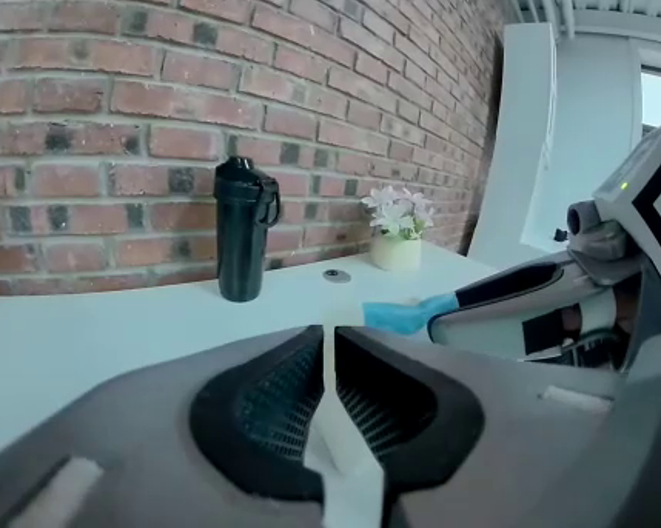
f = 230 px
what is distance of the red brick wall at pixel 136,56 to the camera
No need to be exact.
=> Roughly 17 centimeters
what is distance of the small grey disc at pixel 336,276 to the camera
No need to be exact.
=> Roughly 48 centimeters
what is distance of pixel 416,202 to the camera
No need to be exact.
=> Roughly 50 centimeters
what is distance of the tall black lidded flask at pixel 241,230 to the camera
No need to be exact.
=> Roughly 29 centimeters
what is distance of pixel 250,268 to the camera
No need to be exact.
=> Roughly 33 centimeters
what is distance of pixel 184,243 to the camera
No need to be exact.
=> Roughly 35 centimeters
